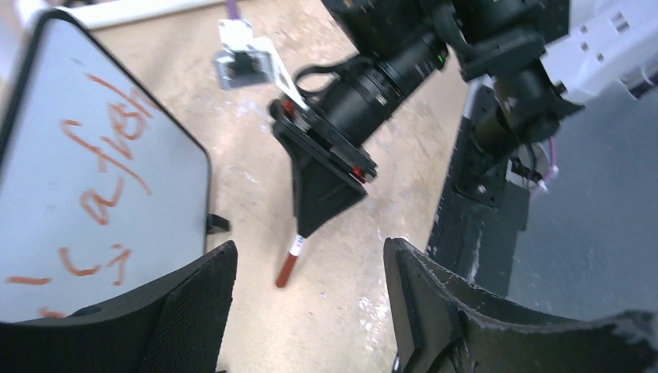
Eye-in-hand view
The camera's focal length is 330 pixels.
**Question:** How far forward until the jaws are level with the marker? Give it in mm. Roughly is fine. Write numbers in words.
**Answer:** One hundred nine millimetres

**Question:** Estimate the straight-line distance from the gripper tips to the whiteboard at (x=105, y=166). Give it in mm. Roughly is fine. Write numbers in words.
**Answer:** One hundred sixty-four millimetres

**Question:** how far left-right is the marker relative to the hand
Give it in mm. Roughly is fine. Write numbers in words.
**Answer:** Twenty-nine millimetres left

